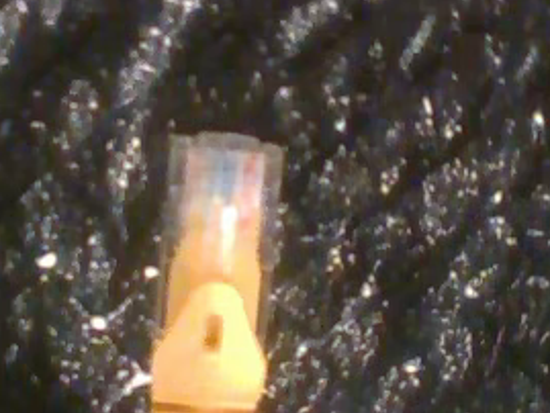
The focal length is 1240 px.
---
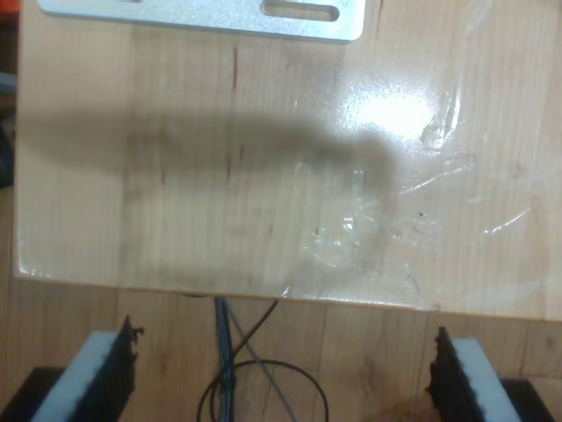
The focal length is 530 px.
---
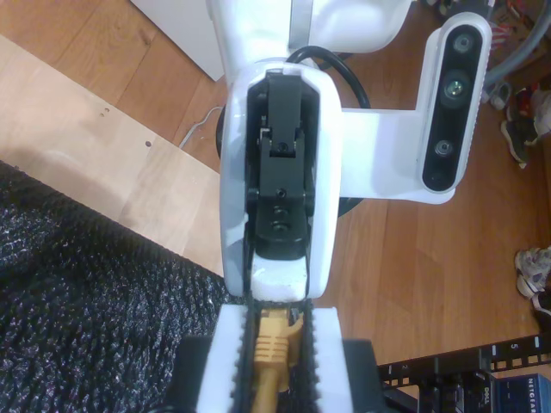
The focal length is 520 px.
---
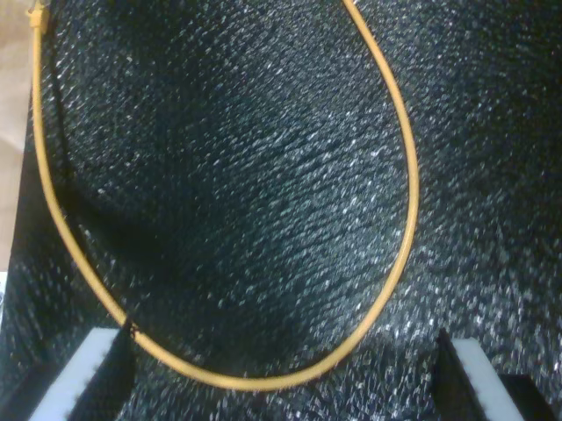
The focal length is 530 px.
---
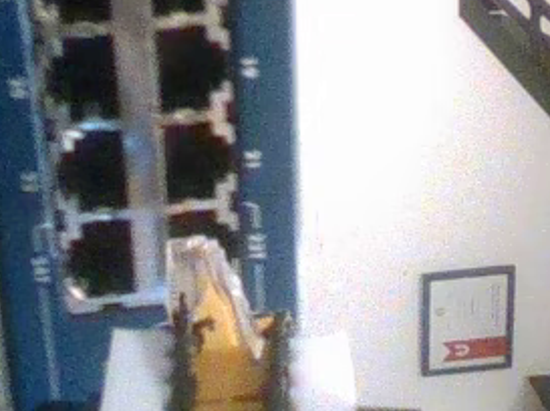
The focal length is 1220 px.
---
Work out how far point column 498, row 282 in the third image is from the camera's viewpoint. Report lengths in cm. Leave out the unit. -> 250.6
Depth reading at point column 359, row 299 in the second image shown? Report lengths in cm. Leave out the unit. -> 23.5
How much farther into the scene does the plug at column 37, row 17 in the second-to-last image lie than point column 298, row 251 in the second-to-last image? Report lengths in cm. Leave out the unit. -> 8.0
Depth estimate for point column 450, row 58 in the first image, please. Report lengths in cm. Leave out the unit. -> 13.8
